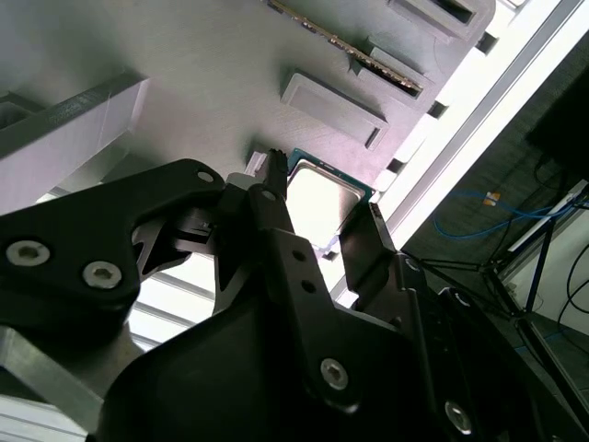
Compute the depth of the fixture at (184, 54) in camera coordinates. 18.8 centimetres
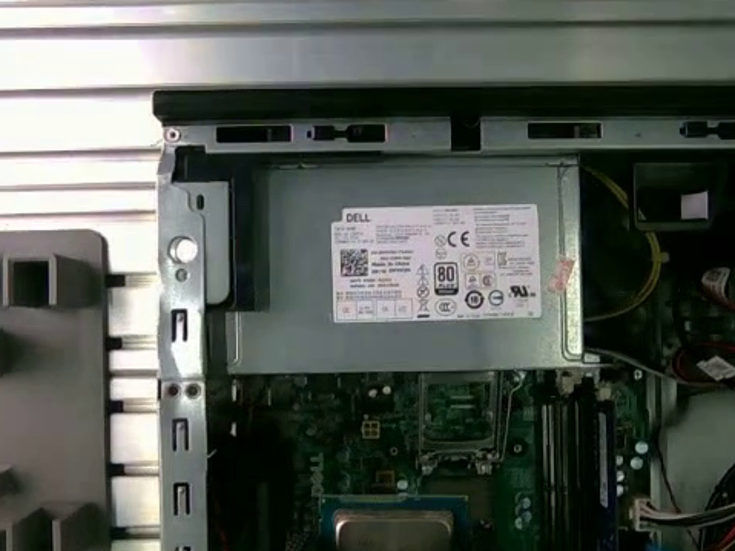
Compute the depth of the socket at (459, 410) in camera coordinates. 36.3 centimetres
